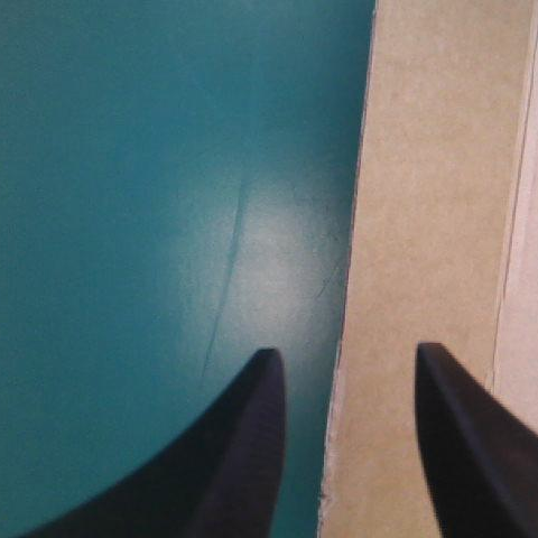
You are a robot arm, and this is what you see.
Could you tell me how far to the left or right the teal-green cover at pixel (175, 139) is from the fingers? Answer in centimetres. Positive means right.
-9.1
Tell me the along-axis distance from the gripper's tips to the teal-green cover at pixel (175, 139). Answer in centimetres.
19.9
